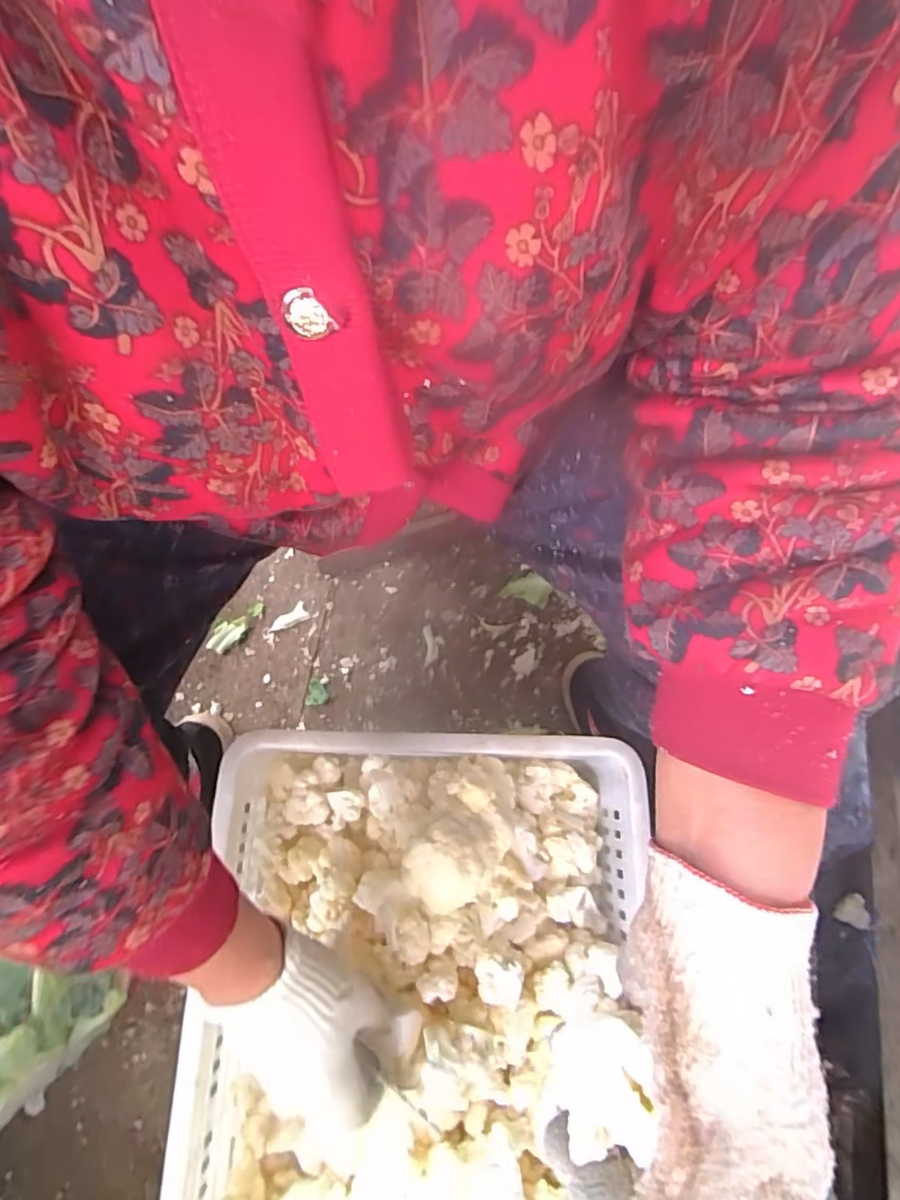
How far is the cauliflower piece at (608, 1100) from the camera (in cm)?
25.3
